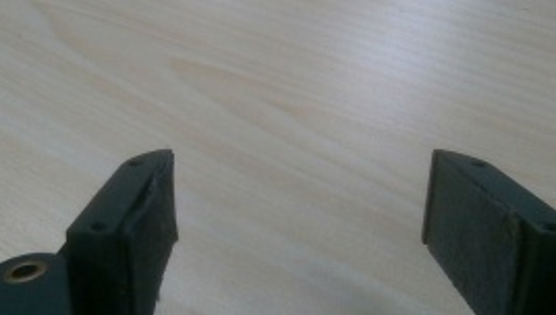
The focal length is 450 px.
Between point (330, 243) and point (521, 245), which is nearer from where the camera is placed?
point (521, 245)

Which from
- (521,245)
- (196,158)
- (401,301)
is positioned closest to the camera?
(521,245)

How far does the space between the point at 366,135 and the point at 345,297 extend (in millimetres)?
68

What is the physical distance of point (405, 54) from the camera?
213 mm

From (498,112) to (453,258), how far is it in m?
0.119

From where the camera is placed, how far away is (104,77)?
190 millimetres

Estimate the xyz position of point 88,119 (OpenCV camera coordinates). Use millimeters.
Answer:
(-75, -15, 175)

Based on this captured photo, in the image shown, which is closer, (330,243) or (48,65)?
(330,243)

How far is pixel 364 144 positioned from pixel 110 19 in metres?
0.135

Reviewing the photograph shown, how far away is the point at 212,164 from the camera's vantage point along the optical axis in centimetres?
16.6

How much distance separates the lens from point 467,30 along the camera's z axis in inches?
8.96

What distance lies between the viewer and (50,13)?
0.703ft

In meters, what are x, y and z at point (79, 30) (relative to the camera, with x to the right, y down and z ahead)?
(-0.094, -0.060, 0.207)

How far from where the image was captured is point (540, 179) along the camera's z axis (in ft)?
0.557

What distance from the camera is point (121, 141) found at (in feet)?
0.556

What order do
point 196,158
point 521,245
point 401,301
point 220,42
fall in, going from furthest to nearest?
1. point 220,42
2. point 196,158
3. point 401,301
4. point 521,245

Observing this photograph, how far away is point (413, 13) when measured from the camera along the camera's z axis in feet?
0.773

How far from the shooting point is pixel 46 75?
18.7 centimetres

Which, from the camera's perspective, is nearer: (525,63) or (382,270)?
(382,270)

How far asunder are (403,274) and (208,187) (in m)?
0.071

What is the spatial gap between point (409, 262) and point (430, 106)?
75mm

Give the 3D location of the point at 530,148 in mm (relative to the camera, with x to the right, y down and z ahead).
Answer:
(98, -4, 179)

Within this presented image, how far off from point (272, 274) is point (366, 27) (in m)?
0.139
